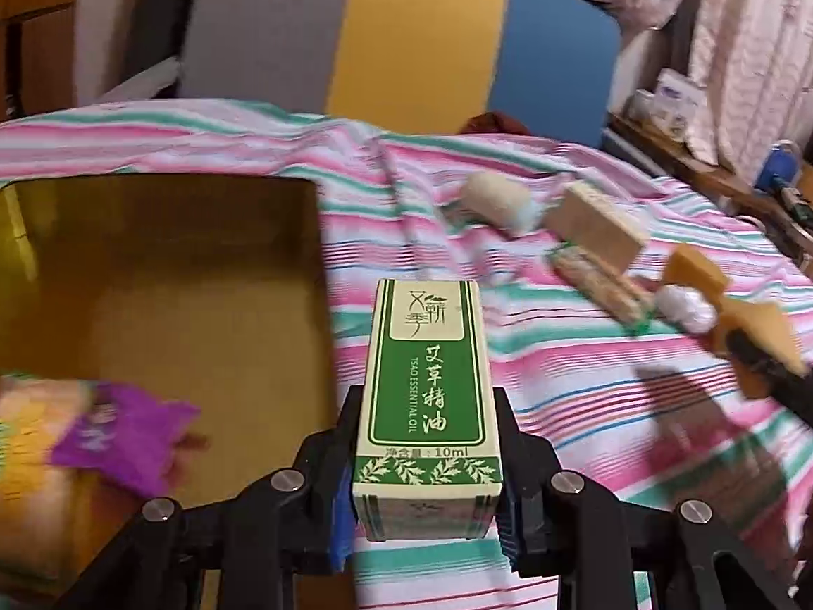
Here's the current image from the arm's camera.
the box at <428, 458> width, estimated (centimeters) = 3.0
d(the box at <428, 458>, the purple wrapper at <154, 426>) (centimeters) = 13.2
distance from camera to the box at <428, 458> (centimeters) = 8.4
